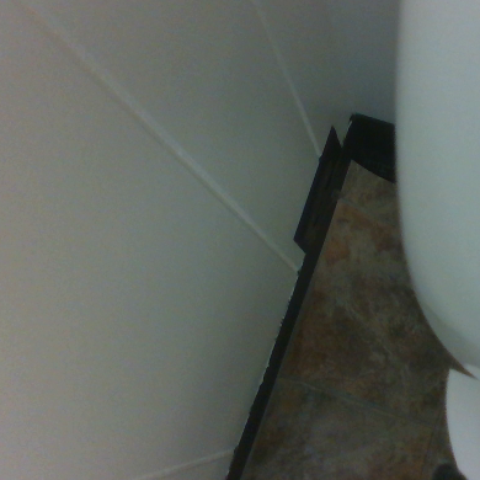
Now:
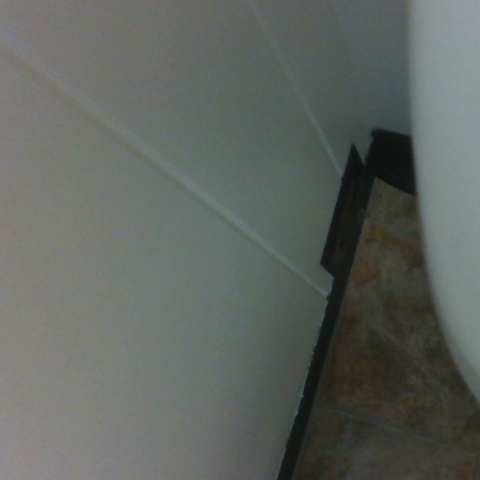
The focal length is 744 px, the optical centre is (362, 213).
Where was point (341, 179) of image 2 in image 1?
[319, 158]
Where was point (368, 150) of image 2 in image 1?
[346, 133]
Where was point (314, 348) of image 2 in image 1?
[282, 321]
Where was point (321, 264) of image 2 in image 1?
[295, 239]
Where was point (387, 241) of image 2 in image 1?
[358, 223]
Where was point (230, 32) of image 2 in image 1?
[225, 11]
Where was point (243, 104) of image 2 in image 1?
[232, 79]
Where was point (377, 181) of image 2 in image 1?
[352, 164]
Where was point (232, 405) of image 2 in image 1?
[202, 367]
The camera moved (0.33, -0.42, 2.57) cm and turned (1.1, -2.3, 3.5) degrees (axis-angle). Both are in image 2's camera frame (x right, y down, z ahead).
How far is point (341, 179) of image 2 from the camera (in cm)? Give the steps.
Same point in image 1: (319, 158)
Lens distortion: small
Corrected for the turn = (319, 158) rotated by (-1.1, 2.3, -3.5) degrees = (346, 174)
Parallax in x = 346 - 341 = 5 px, too small to triangulate
Depth by eye ≈ 65.6 cm
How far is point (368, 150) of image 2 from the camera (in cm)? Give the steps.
Same point in image 1: (346, 133)
Lens distortion: small
Corrected for the turn = (346, 133) rotated by (-1.1, 2.3, -3.5) degrees = (371, 148)
Parallax in x = 371 - 368 = 3 px, too small to triangulate
Depth by eye ≈ 73.0 cm
